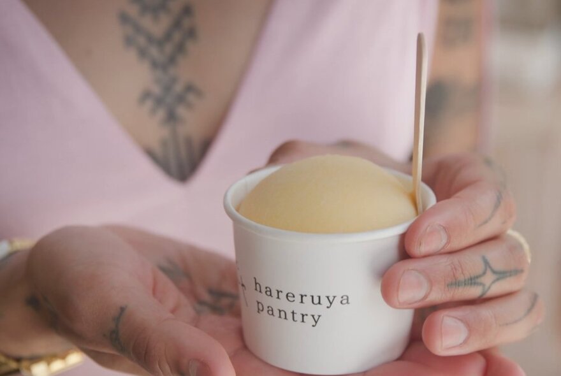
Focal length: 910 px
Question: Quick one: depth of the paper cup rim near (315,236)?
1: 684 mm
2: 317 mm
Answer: 2

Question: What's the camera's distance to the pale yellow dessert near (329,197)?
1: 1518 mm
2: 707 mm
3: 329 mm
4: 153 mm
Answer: 3

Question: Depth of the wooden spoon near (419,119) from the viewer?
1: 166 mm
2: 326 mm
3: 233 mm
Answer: 2

